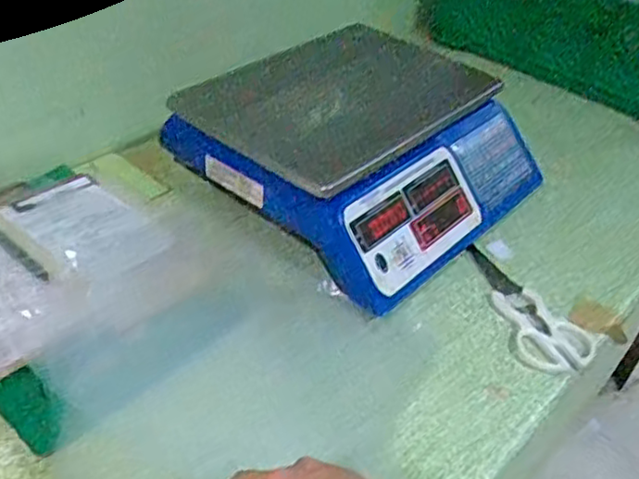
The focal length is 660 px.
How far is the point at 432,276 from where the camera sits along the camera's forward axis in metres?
0.678

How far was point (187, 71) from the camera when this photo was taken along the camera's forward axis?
0.878 metres

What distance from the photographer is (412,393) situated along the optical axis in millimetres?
577

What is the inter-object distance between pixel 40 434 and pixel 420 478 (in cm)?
29.6

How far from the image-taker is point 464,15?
1209mm

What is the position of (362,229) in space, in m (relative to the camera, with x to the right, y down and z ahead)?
(0.041, -0.009, 0.627)

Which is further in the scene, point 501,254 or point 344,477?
point 501,254

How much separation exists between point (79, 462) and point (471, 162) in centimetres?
49.6

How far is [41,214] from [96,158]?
0.144m

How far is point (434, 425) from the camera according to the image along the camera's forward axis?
21.65 inches

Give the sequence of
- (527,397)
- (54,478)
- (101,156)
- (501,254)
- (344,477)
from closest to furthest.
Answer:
(344,477), (54,478), (527,397), (501,254), (101,156)

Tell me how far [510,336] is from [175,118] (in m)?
0.411

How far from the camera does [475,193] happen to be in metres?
0.730

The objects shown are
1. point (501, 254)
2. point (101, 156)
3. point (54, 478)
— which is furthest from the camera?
point (101, 156)

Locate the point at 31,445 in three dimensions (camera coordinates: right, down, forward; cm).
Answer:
(-22.0, 15.7, 50.4)

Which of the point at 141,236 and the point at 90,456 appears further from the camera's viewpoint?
the point at 141,236

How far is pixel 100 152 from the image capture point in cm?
80.3

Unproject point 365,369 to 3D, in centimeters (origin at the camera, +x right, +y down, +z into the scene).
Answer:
(4.1, 11.6, 59.0)

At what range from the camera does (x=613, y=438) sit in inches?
29.41

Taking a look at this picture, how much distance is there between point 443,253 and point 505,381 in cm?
14.5

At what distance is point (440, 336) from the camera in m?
0.623

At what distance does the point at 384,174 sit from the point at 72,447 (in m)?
0.367

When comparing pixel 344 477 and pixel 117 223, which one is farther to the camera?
pixel 117 223
